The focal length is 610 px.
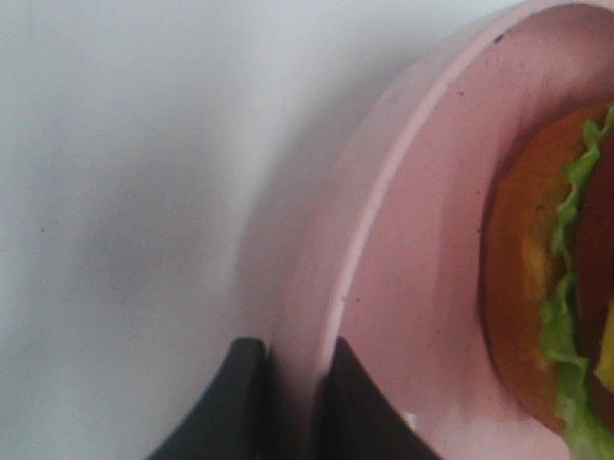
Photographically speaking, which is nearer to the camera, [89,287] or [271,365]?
[271,365]

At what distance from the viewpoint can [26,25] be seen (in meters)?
0.140

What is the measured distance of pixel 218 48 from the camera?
0.169 metres

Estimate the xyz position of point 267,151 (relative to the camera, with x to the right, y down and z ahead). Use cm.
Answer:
(-1.1, -2.3, 17.8)

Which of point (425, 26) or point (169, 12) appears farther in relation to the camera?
point (425, 26)

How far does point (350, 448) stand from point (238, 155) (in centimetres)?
10.7

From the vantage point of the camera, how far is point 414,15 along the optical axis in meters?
0.212

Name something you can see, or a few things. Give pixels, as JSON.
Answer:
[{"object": "pink plate", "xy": [422, 260]}, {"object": "burger", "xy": [601, 284]}]

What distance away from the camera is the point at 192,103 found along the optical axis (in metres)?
0.164

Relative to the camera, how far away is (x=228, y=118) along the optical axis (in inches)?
6.71

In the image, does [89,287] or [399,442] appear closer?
[399,442]

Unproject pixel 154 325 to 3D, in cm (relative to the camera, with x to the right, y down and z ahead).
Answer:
(-3.9, 2.4, 15.7)

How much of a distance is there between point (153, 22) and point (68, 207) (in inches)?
2.08

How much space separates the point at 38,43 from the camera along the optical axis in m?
0.142

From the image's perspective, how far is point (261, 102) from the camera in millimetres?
177

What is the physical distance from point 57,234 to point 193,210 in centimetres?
3.6

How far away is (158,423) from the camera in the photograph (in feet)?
0.521
